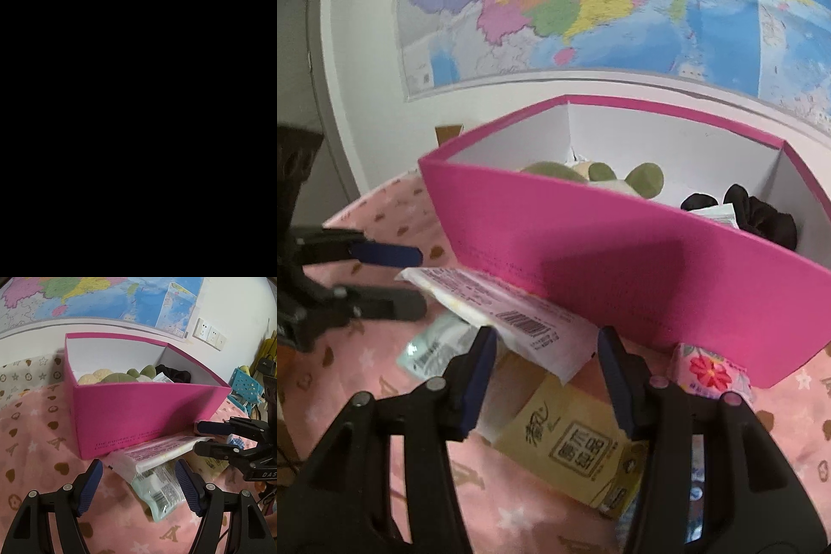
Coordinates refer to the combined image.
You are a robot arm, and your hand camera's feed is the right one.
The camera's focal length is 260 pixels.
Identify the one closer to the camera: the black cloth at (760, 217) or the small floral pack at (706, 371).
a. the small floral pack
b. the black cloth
a
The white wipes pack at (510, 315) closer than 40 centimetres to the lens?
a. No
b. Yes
b
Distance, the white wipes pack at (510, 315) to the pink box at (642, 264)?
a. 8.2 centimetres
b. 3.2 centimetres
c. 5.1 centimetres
a
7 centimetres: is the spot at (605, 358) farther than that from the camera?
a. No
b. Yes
b
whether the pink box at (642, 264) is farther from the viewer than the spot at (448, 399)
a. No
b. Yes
b
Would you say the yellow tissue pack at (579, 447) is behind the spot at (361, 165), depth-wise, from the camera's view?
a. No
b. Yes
a
